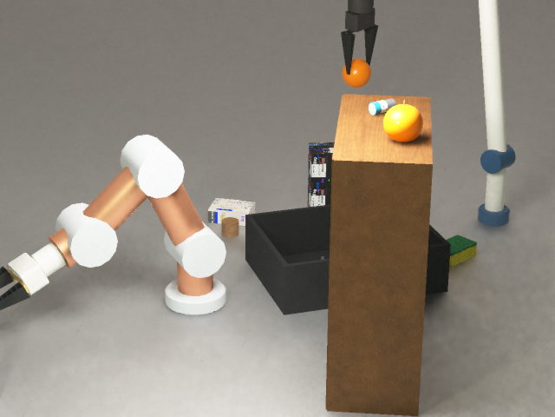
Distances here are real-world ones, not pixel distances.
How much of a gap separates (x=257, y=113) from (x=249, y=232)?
111.5 cm

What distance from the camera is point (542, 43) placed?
197.64 inches

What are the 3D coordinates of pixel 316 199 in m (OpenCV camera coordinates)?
(0.101, -0.023, 3.446)

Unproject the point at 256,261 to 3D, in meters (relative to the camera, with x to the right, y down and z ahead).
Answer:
(-0.050, 0.126, 3.176)

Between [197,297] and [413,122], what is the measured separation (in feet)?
2.51

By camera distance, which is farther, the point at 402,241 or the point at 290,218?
the point at 290,218

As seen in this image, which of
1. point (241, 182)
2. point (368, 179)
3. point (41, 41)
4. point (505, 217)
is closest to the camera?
point (368, 179)

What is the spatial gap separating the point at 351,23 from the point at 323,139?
565mm

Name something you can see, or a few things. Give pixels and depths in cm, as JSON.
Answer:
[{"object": "box", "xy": [230, 210], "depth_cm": 344.7}]

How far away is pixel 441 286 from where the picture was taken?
3.11m

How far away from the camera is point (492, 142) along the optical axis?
11.150ft

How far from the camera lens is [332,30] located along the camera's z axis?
514.9cm

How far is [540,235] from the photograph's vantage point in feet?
11.20

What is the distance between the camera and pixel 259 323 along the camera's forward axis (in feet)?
9.74

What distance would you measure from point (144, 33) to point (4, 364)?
8.216 ft

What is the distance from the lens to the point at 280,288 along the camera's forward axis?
9.866 feet

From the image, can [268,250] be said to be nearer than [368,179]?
No

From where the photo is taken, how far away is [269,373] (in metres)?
2.77
